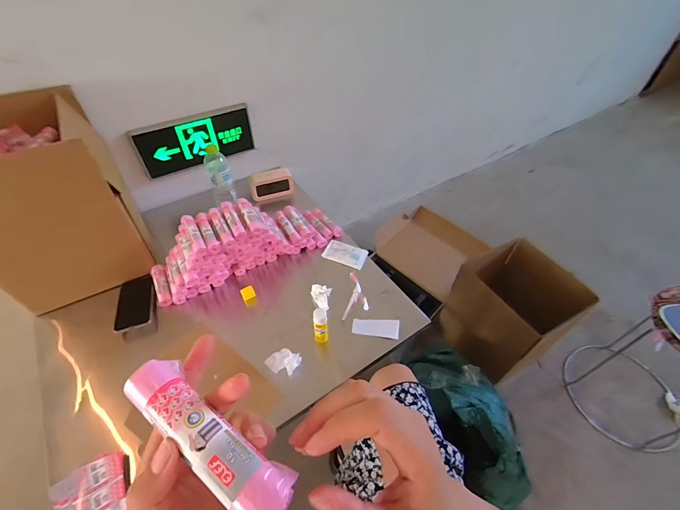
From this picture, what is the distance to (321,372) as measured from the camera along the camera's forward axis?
767mm

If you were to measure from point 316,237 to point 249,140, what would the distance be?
429 mm

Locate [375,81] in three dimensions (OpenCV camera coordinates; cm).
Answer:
(20.7, -100.9, 190.2)

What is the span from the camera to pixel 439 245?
4.951 feet

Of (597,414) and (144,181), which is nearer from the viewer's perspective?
(144,181)

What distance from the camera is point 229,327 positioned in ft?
3.121

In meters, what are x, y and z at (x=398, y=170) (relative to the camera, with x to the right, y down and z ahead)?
(0.365, -0.523, 2.021)

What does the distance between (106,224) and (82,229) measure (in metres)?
0.047

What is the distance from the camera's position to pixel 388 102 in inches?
76.65

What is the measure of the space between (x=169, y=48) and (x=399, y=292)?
2.874 feet

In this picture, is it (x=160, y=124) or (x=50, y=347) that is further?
(x=160, y=124)

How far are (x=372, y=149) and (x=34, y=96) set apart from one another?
4.957 feet

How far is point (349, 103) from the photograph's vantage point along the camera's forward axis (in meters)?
1.906

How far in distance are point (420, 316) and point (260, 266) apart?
0.467 meters

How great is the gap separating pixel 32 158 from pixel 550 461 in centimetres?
165.1

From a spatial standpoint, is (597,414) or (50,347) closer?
(50,347)

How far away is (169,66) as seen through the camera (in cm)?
87.2

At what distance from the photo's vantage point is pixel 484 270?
1.430 meters

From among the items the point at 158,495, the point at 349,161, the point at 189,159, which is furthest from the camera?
the point at 349,161

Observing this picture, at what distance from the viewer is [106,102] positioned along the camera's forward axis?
0.836m

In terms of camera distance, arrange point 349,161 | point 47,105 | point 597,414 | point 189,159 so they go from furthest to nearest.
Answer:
point 349,161, point 597,414, point 189,159, point 47,105

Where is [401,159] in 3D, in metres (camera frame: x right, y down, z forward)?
(0.385, -0.591, 2.026)

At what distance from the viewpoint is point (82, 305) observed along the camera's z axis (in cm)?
80.5
